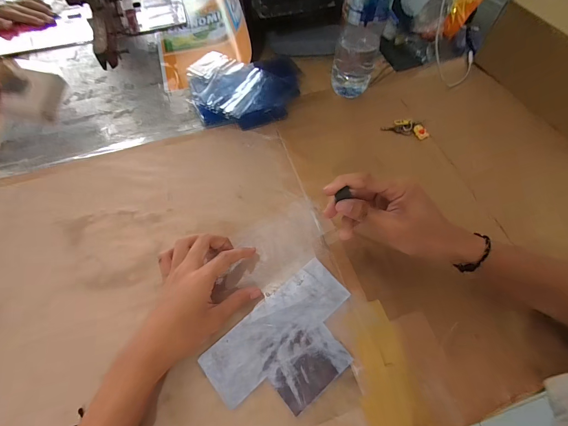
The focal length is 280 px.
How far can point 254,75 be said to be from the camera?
46.0cm

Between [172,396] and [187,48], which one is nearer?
[172,396]

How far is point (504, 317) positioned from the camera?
312 millimetres

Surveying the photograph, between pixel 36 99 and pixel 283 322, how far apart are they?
492mm

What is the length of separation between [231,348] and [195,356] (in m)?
0.038

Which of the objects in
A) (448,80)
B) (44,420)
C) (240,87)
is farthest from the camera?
(448,80)

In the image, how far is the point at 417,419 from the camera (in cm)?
27.8

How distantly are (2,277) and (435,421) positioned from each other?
0.502 meters

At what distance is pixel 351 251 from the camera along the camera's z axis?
0.348 metres

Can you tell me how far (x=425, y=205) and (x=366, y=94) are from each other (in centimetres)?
31.6

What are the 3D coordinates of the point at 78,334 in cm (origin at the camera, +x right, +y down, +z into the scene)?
(-22.9, 13.6, 31.3)

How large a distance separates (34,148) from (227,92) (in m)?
0.321

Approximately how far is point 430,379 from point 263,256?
22.3cm

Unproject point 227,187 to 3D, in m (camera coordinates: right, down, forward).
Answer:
(-0.080, -0.036, 0.397)

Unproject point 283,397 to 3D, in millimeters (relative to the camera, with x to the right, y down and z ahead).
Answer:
(-1, 185, 281)

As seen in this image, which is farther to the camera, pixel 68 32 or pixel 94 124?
pixel 68 32

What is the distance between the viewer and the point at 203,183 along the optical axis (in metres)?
0.401

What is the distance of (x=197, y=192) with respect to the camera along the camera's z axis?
1.292 ft

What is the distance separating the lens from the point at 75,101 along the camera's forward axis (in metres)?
0.499

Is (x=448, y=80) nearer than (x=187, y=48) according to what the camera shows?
Yes

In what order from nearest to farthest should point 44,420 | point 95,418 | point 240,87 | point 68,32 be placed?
point 95,418
point 44,420
point 240,87
point 68,32

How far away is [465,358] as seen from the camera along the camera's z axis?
0.300 metres

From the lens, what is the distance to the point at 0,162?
1.412 ft
